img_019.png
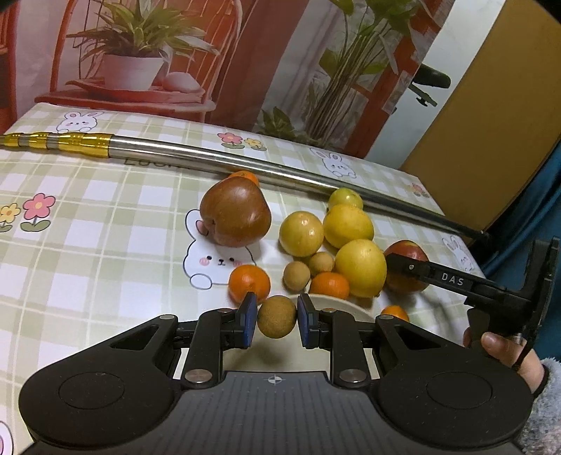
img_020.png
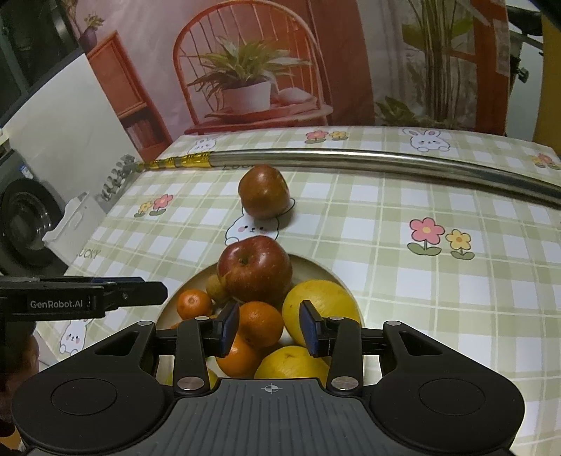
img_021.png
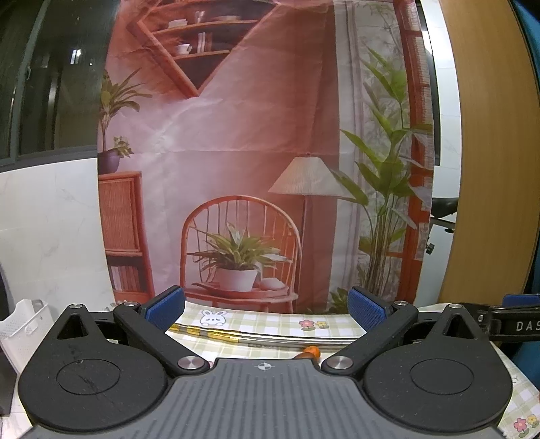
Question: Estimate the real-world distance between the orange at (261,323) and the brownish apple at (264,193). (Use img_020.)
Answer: roughly 6.4 in

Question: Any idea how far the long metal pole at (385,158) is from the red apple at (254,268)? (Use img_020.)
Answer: roughly 9.3 in

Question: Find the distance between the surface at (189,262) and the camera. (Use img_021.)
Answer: roughly 33.6 in

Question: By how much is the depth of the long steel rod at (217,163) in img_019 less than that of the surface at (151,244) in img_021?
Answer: 20.6 in

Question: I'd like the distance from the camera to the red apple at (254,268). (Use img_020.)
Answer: roughly 8.3 in

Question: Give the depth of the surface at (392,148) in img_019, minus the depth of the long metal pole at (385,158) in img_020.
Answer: 32.0 in

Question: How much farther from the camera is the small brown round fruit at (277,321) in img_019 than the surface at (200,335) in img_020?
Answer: 2.1 in

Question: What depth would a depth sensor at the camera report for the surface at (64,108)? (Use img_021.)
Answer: roughly 40.9 in

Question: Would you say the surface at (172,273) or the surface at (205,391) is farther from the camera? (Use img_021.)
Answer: the surface at (172,273)

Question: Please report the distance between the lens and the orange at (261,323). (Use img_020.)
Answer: roughly 7.0 in

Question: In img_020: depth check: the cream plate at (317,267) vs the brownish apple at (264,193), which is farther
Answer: the brownish apple

